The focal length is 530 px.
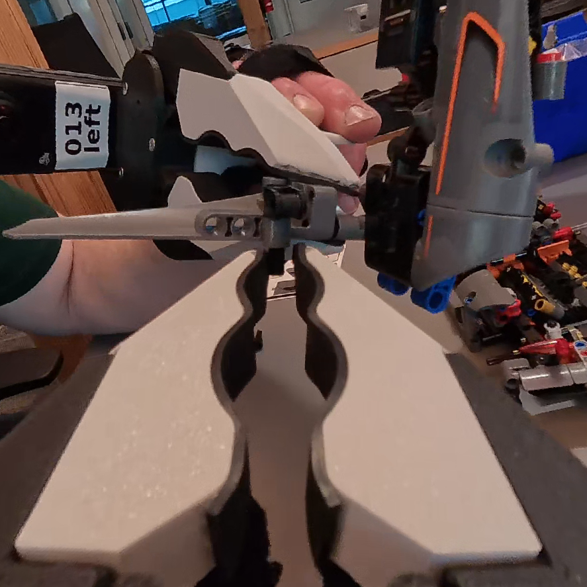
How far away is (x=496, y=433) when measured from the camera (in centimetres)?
8.0

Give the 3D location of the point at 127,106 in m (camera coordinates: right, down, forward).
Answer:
(-0.080, -0.088, 0.253)

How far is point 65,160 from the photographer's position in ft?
0.82

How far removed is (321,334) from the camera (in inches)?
3.99

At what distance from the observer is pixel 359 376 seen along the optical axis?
3.54 inches

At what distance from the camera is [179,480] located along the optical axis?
71 millimetres

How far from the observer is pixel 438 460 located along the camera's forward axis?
7.5cm

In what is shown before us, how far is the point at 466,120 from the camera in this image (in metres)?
0.12

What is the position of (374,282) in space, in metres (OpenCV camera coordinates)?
(0.070, -0.009, 0.472)

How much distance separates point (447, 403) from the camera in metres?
0.09

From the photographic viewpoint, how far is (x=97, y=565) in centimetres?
6.1
